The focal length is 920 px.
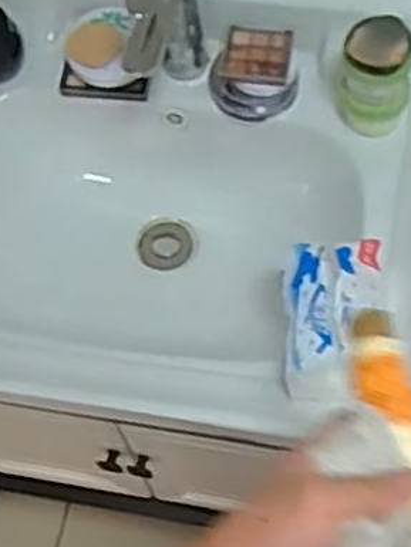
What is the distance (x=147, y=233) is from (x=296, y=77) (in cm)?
24.4

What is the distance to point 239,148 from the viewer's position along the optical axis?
1.020 metres

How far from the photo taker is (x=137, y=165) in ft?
3.389

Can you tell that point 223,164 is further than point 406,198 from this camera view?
Yes

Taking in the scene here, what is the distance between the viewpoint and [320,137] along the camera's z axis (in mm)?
992

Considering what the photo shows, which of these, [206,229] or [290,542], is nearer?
[290,542]

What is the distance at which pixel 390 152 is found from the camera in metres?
0.940

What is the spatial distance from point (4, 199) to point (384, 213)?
0.406 metres

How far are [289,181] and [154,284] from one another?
0.191 metres

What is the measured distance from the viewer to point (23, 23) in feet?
3.385

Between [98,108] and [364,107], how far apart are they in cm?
29.4

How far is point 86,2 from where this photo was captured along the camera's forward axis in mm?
1036

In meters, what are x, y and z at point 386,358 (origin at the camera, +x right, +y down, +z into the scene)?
(0.100, 0.047, 0.503)

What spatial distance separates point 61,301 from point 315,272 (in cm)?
32.7

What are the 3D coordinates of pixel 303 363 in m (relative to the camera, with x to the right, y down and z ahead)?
(0.084, 0.076, 0.776)

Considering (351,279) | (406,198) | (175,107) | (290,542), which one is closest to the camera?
(290,542)

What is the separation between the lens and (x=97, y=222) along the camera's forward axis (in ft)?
3.412

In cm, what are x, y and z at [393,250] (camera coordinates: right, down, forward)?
(18.1, -2.2, 87.5)

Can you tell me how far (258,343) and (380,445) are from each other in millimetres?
529

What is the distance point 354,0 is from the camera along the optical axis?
956mm

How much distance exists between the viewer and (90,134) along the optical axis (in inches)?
40.25

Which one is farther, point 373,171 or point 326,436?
point 373,171

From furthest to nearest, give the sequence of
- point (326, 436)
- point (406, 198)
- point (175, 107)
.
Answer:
point (175, 107)
point (406, 198)
point (326, 436)
